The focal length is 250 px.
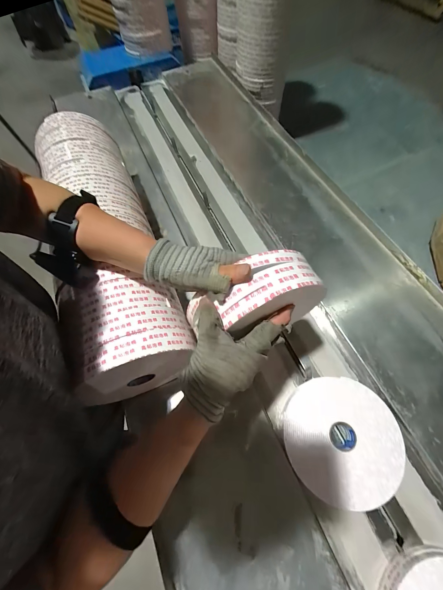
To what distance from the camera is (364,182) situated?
0.925m

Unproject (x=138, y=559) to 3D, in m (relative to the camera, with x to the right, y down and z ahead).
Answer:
(-0.329, 1.049, 0.974)

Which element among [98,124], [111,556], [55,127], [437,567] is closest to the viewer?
[111,556]

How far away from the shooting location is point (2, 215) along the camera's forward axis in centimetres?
26.6

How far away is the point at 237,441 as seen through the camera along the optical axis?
1.326 ft

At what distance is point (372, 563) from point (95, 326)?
510mm

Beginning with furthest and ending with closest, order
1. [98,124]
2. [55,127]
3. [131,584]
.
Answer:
[131,584] > [98,124] > [55,127]

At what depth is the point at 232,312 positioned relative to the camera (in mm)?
271

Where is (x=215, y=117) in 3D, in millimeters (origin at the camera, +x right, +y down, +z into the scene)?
(-19, -560, 775)

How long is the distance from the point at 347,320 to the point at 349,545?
13.56 inches

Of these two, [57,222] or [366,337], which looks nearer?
[57,222]

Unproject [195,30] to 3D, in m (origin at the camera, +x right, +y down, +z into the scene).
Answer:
(-0.088, -0.911, 0.848)

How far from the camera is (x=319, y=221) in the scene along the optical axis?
0.590m

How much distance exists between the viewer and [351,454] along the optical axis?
0.376 m

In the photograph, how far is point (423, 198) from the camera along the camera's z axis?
0.813 metres

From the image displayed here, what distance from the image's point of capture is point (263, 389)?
1.451 feet

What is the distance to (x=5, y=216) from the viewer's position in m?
0.269

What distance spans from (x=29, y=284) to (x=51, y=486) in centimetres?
20.8

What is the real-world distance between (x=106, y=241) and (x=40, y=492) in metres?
0.243

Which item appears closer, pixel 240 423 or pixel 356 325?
pixel 240 423

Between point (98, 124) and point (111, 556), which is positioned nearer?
point (111, 556)

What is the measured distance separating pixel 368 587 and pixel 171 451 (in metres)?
0.362

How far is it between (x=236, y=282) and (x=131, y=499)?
240mm
